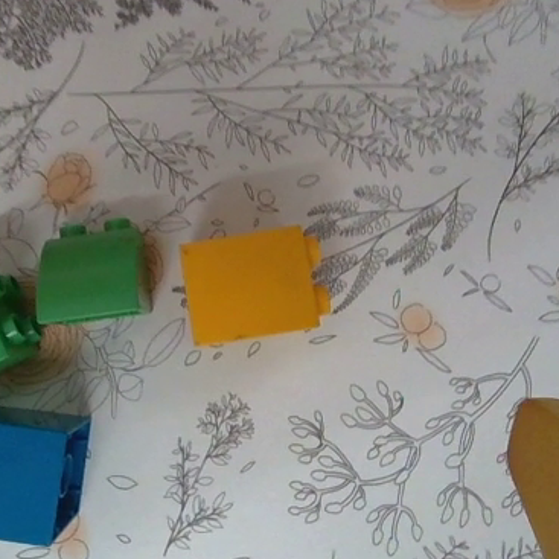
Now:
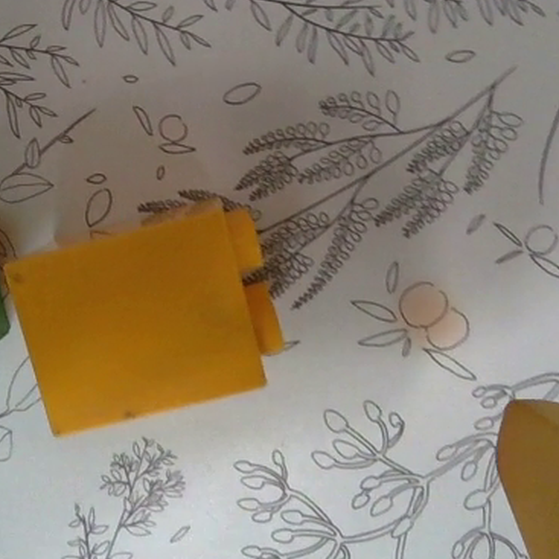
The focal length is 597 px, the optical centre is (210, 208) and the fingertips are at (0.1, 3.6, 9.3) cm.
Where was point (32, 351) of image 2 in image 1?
[188, 292]
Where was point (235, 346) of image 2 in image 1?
[303, 304]
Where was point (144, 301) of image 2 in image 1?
[254, 271]
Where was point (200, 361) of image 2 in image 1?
[283, 309]
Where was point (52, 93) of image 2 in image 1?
[196, 171]
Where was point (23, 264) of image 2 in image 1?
[190, 245]
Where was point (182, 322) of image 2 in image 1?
[274, 286]
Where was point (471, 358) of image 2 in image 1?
[448, 358]
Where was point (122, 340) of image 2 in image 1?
[240, 291]
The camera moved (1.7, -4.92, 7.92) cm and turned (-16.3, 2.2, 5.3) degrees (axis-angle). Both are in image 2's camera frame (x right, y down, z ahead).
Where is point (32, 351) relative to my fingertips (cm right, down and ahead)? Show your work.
Same point in image 1: (188, 292)
Lens distortion: small
Without the rotation = (188, 292) rotated by (16.3, -2.2, -5.3) degrees = (165, 124)
Shift in y = 124 − 351 = -227 px
Pixels from centre = 124 − 208 = -84 px
Depth = (focal length × move down − pixels from centre × move ahead) ÷ shift = (597 × (-4.92) − (-84) × 7.92) ÷ (-227) = (-2937.24 − (-665.28)) ÷ (-227) = -2271.96 ÷ (-227) = 10.0 cm
Right of the camera = (x − centre x) × depth ÷ focal length = (32 − 210) × 10.0 ÷ 597 = -3.0 cm
Down from the camera = (y − centre y) × depth ÷ focal length = (351 − 208) × 10.0 ÷ 597 = 2.4 cm
Offset = (right, down, depth) − fingertips = (-3.0, 2.4, 10.0) − (0.1, 3.6, 9.3) = (-3.1, -1.2, 0.7) cm
Between the fingers? maybe
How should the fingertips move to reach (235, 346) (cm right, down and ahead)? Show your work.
Same point in image 1: (303, 304)
Lens distortion: small
Without the rotation = (303, 304) rotated by (16.3, -2.2, -5.3) degrees = (280, 125)
Shift in y = 125 − 346 = -221 px
Pixels from centre = 125 − 208 = -83 px
Depth = (focal length × move down − pixels from centre × move ahead) ÷ shift = (597 × (-4.92) − (-83) × 7.92) ÷ (-221) = (-2937.24 − (-657.36)) ÷ (-221) = -2279.88 ÷ (-221) = 10.3 cm
Right of the camera = (x − centre x) × depth ÷ focal length = (235 − 210) × 10.3 ÷ 597 = 0.4 cm
Down from the camera = (y − centre y) × depth ÷ focal length = (346 − 208) × 10.3 ÷ 597 = 2.4 cm
Offset = (right, down, depth) − fingertips = (0.4, 2.4, 10.3) − (0.1, 3.6, 9.3) = (0.3, -1.2, 1.0) cm
Between the fingers? maybe
